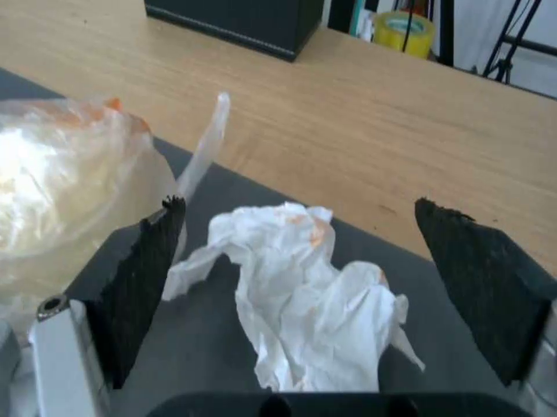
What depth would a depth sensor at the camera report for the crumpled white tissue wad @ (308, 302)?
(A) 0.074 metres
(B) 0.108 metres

B

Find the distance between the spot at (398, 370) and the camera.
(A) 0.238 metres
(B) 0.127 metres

B

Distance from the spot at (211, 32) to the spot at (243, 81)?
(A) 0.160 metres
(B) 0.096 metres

B

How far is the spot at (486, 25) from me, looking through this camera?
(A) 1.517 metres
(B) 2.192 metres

B

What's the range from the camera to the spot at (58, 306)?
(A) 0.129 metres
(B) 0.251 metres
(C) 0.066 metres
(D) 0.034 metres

C

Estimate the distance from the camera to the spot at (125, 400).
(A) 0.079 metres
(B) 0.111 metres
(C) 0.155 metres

B

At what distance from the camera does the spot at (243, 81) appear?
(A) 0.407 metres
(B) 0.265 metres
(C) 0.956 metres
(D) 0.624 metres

B

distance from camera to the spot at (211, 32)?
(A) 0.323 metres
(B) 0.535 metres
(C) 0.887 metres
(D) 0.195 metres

A

